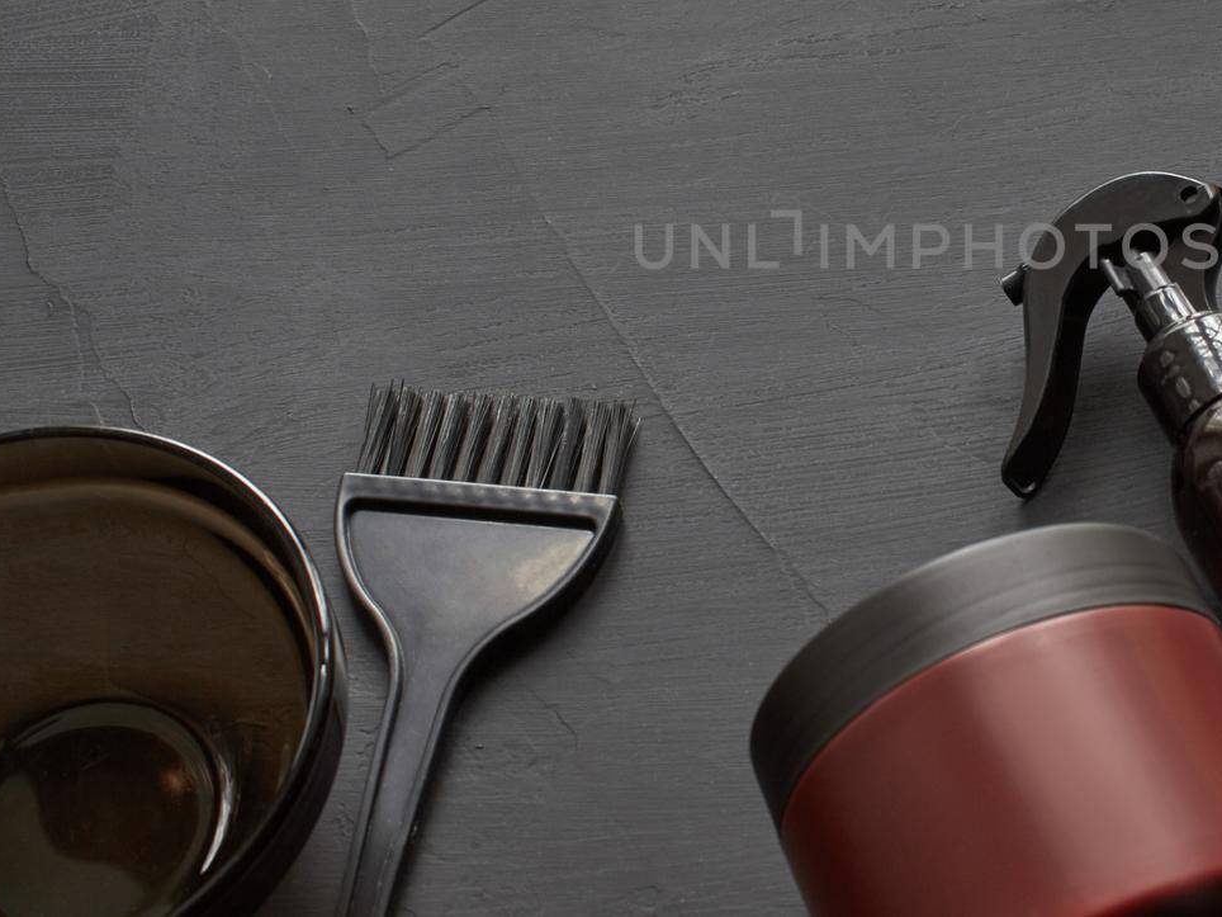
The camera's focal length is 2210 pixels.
Operator: The length of the black jar lid is what in inches? Write numbers in words.
Robot: Three inches.
Operator: Distance of the brush bristle from the lens in inches? Write numbers in words.
Robot: Eighteen inches.
Operator: Okay, and how long is the pump nozzle at (1086, 278) in inches? Write numbers in words.
Robot: Three inches.
